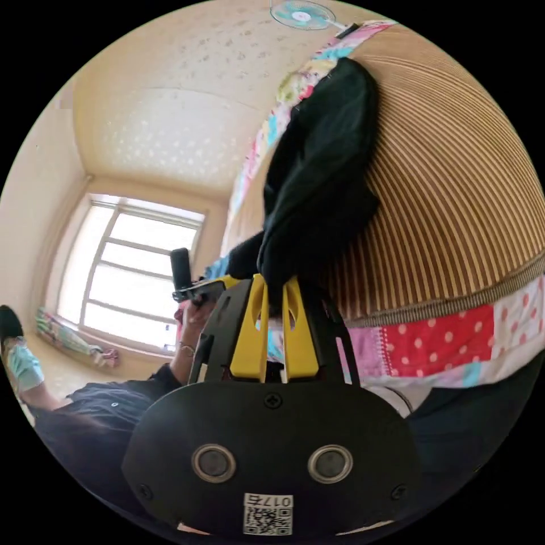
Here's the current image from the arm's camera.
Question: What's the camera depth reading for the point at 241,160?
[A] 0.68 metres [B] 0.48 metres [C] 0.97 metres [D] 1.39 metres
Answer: D

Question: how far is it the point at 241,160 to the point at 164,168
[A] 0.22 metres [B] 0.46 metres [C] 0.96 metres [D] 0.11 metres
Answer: C

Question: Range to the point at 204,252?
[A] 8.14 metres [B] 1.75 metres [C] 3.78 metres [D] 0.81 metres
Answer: B

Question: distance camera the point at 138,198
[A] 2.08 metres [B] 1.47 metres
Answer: B

